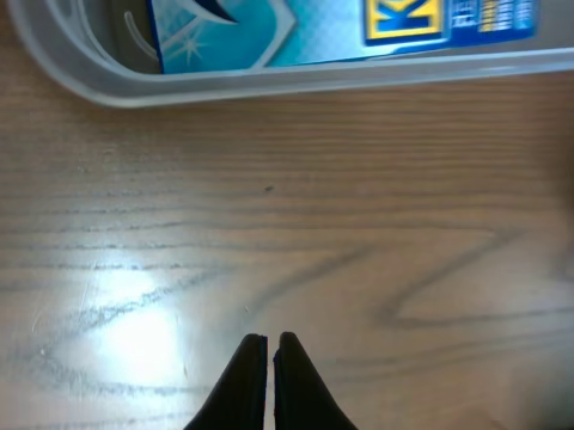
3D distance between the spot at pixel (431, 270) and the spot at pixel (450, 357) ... 2.9 inches.
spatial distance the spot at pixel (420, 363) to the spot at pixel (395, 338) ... 1.3 inches.
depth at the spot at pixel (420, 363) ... 10.4 inches.
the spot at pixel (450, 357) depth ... 10.8 inches.
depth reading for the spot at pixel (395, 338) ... 9.9 inches.
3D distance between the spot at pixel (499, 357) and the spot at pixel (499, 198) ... 4.8 inches.
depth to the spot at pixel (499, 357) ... 11.5 inches.
